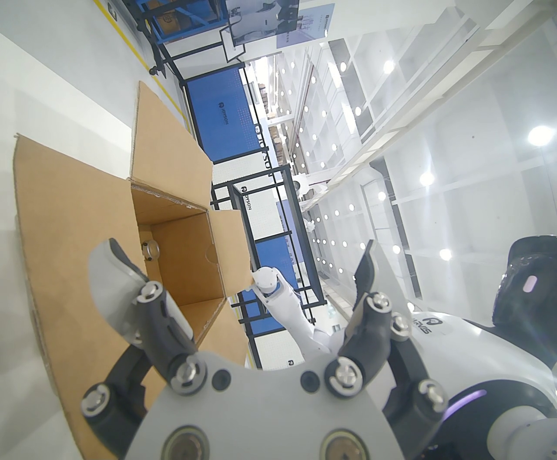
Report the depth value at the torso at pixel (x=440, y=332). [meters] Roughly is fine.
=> The torso at pixel (x=440, y=332) sits about 0.4 m away.
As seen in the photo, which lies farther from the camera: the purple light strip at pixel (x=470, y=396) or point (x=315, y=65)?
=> Point (x=315, y=65) lies farther out.
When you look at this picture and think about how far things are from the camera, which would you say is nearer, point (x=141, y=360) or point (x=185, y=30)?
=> Point (x=141, y=360) is nearer the lens.
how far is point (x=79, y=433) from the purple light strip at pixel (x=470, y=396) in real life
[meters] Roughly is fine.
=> The distance is about 0.4 m.
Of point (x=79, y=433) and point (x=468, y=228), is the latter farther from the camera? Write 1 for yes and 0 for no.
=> 1
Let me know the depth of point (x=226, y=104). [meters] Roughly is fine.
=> The camera is 3.4 m from point (x=226, y=104).
